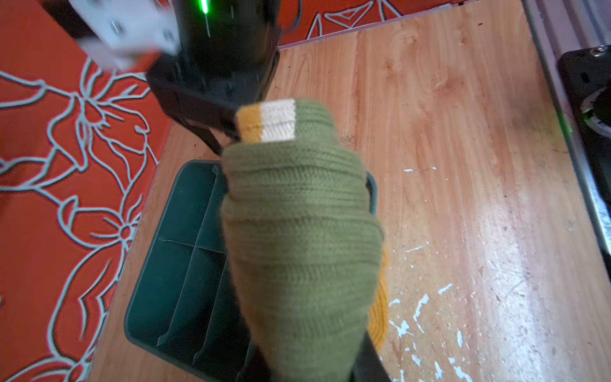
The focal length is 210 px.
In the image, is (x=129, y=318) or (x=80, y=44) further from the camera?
(x=129, y=318)

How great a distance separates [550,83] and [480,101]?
3.29 inches

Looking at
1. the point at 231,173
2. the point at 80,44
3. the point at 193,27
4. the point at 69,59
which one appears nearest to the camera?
the point at 231,173

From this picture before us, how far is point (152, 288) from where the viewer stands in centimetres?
30.7

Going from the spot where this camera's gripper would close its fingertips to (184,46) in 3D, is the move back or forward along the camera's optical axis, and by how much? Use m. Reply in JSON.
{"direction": "forward", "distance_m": 0.043}

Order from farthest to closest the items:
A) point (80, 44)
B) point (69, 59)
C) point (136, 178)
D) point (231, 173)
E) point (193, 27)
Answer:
point (136, 178), point (69, 59), point (80, 44), point (193, 27), point (231, 173)

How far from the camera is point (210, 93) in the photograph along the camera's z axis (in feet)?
0.443

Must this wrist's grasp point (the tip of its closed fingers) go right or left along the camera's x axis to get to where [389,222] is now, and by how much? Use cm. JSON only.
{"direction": "right", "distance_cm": 11.1}

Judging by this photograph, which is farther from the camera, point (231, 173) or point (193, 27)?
point (193, 27)

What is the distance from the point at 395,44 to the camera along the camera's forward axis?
15.52 inches

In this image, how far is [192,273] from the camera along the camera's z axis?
0.983 feet

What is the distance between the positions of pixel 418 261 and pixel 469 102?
0.762ft

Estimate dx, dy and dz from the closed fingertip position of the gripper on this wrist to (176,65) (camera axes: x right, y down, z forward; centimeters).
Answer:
(-8.4, -12.2, 4.2)

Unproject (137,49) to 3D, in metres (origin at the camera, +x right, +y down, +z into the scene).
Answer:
(-0.122, -0.089, 0.151)

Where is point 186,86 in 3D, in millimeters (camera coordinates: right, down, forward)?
(-77, -57, 133)

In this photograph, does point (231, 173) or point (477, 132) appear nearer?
point (231, 173)

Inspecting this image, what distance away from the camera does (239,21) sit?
4.68 inches

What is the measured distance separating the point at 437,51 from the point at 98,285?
73.7 cm

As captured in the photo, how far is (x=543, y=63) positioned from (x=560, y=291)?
0.936 feet

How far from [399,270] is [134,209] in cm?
54.2

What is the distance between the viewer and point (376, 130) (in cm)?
35.0

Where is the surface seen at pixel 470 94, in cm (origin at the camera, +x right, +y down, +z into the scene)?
(24.1, -12.7, 32.1)

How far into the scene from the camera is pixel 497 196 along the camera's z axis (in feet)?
0.880

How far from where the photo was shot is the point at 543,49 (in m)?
0.309

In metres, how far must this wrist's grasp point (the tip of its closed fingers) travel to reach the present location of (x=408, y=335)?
0.227

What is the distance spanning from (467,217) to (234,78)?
300 mm

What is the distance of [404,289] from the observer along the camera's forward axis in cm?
26.7
